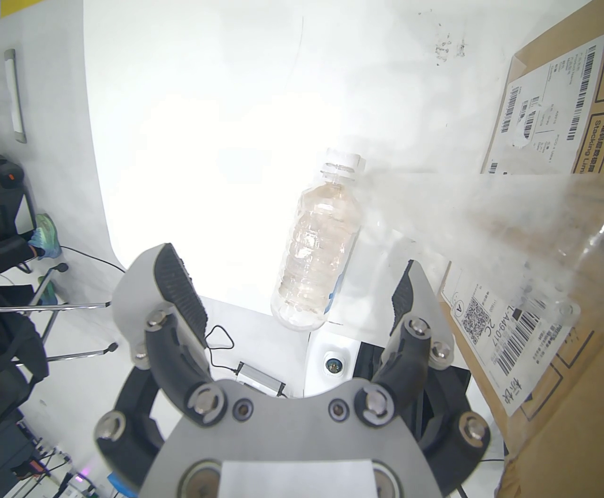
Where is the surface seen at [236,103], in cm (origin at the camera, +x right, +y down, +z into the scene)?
(-6.0, -15.4, 23.0)

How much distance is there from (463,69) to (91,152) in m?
1.444

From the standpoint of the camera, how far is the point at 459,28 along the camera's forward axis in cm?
16.2

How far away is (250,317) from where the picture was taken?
46.03 inches

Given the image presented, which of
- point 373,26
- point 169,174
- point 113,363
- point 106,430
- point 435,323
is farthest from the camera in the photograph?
point 113,363

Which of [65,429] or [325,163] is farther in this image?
[65,429]

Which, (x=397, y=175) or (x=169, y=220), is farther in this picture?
(x=169, y=220)

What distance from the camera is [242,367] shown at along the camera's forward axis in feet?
4.154

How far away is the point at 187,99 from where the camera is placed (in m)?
0.241

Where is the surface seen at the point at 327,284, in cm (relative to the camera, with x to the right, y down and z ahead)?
(3.2, 3.2, 21.8)

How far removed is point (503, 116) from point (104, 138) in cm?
44.3

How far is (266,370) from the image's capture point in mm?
1263

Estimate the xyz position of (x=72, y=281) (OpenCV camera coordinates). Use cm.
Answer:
(-147.9, 20.5, 142.3)

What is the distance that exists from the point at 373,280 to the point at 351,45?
0.231 metres

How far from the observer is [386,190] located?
0.224 metres

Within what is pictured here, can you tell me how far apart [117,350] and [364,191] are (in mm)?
1978

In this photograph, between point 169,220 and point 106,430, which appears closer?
point 106,430

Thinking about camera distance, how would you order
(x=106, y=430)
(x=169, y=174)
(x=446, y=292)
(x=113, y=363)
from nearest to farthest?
(x=106, y=430)
(x=446, y=292)
(x=169, y=174)
(x=113, y=363)

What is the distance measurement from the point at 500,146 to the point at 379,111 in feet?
0.338

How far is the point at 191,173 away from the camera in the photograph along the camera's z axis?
0.272m

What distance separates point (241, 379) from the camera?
125.5cm

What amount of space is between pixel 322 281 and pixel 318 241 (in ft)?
0.134

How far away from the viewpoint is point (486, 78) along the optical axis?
0.557ft
